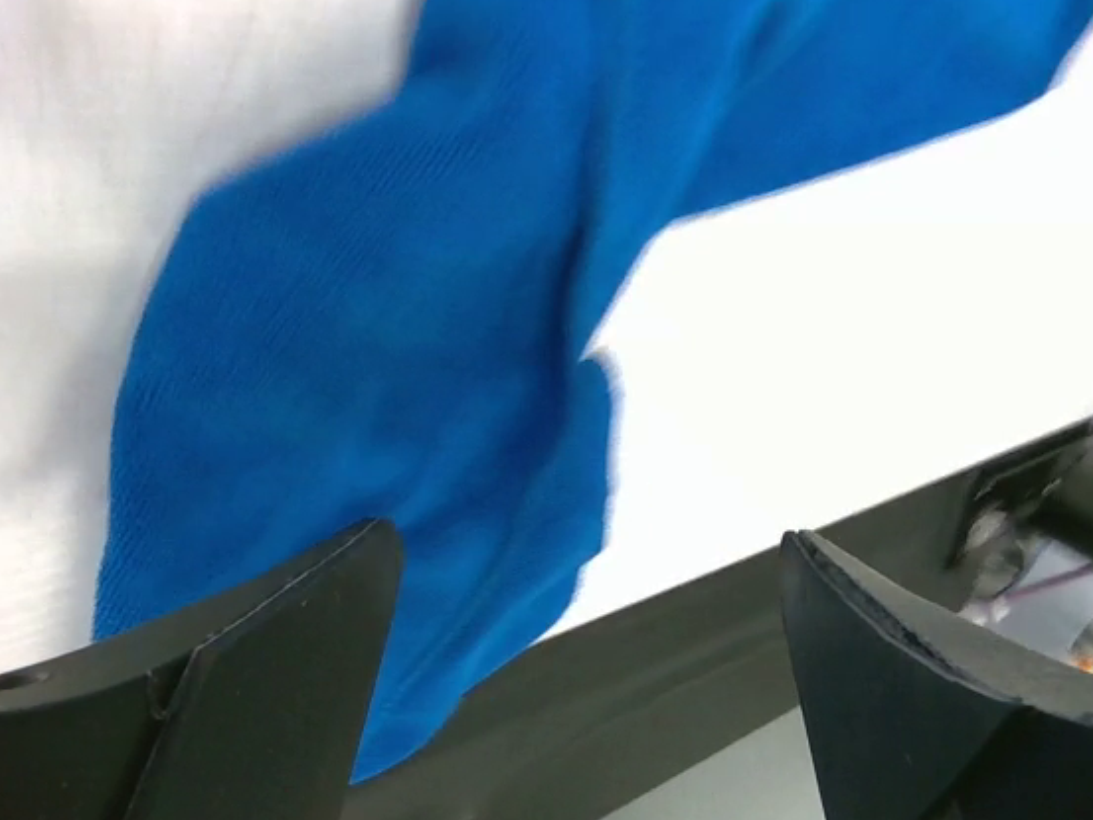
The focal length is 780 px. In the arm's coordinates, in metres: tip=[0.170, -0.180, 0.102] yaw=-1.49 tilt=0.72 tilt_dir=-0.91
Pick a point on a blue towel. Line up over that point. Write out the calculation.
Blue towel: pixel (376, 307)
Where the gripper would land: (418, 395)
Error right in the picture: about -0.009 m
Error up in the picture: about 0.027 m
Picture right, in the arm's axes = (cos(yaw), sin(yaw)) = (cos(-1.49), sin(-1.49)) = (0.081, -0.997)
Picture up, in the arm's axes = (-sin(yaw), cos(yaw)) = (0.997, 0.081)
Move = error right * picture right + error up * picture up = -0.009 * (0.081, -0.997) + 0.027 * (0.997, 0.081) = (0.026, 0.011) m
Goal = tip + move = (0.170, -0.180) + (0.026, 0.011) = (0.196, -0.169) m
Distance to move = sqrt(0.026^2 + 0.011^2) = 0.028 m
Already lined up (within 0.02 m)? 0.028 >= 0.02, so no
